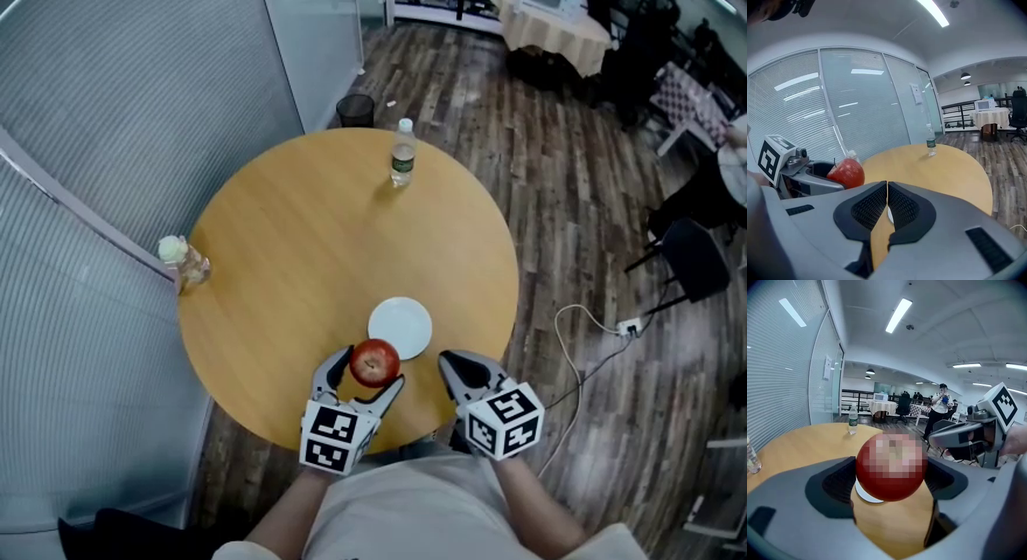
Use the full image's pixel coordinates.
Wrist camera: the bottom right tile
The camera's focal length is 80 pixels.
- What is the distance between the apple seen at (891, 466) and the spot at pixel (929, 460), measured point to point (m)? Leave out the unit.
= 0.04
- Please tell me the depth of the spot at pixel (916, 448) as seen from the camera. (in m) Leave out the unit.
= 0.07
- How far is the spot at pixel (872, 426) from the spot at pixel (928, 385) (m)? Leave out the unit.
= 4.94
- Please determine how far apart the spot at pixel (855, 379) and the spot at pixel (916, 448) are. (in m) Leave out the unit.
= 4.87
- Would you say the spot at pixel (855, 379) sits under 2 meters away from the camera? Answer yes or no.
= No
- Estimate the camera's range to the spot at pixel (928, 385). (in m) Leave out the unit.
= 5.07
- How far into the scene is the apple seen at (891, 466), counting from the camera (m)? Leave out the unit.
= 0.06
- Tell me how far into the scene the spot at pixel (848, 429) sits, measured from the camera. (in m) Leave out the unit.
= 0.66
